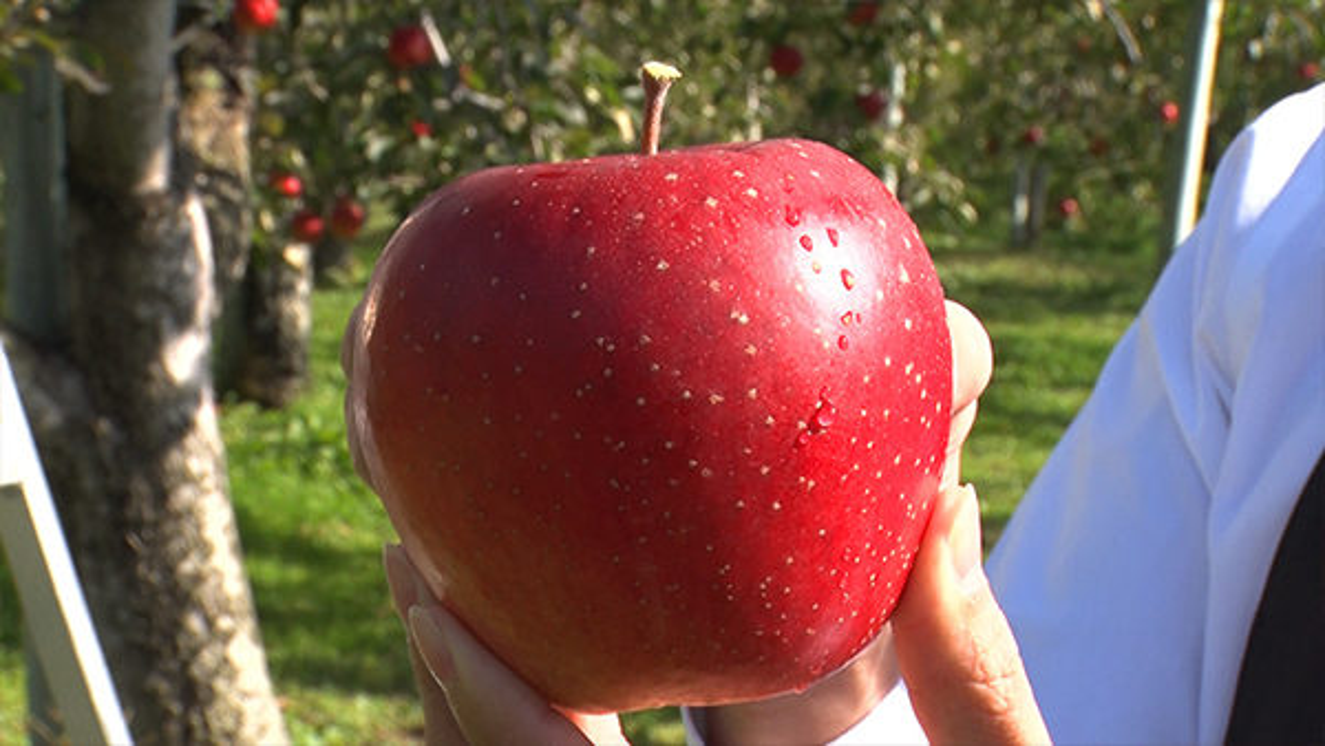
[INFO] the apple stem real width: 3 millimeters
[INFO] the apple stem range from camera: 433 millimeters
